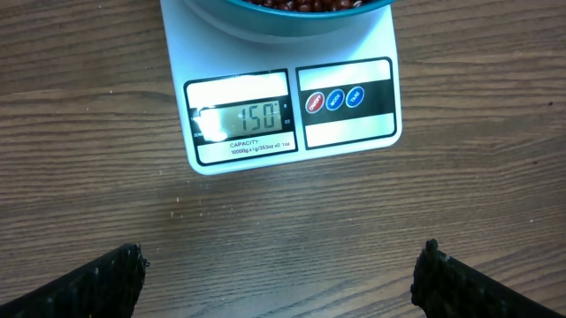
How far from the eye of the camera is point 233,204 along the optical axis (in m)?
0.208

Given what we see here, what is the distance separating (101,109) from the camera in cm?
19.6

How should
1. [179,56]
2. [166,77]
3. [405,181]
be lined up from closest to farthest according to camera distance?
[179,56], [166,77], [405,181]

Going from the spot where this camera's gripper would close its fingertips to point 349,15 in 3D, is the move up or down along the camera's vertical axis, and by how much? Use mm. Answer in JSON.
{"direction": "up", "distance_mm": 90}

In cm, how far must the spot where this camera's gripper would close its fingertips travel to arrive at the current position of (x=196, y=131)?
12.0

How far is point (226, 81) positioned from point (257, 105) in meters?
0.025

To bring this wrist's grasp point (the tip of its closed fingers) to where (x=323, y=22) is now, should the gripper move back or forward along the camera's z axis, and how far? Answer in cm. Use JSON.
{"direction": "forward", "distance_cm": 2.3}

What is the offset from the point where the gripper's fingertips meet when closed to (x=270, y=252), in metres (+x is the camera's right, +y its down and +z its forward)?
(-0.010, 0.035, 0.117)

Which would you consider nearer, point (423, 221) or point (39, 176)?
point (39, 176)

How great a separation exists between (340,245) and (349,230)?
0.042 ft

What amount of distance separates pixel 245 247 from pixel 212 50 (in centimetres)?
13.8

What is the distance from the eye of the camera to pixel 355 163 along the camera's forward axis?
8.62 inches

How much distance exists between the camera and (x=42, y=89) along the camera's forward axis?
191mm

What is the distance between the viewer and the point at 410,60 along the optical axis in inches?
8.77

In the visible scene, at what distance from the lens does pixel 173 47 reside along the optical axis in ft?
0.591

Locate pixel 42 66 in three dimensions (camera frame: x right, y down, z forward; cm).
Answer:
(-16.3, -6.2, 19.1)

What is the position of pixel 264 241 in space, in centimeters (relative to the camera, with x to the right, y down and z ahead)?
(-1.4, 6.1, 21.2)

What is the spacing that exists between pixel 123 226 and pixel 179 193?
0.147ft

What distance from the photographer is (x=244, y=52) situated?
0.605 feet

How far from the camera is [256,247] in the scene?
211 mm

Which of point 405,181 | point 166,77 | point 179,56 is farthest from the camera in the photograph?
point 405,181

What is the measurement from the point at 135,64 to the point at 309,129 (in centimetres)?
12.9

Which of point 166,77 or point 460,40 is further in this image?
point 460,40

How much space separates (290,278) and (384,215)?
0.087 meters

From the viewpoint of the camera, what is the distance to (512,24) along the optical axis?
0.764 feet

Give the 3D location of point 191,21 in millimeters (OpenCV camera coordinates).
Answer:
(-58, -87, 179)

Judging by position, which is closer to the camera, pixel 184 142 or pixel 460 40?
pixel 184 142
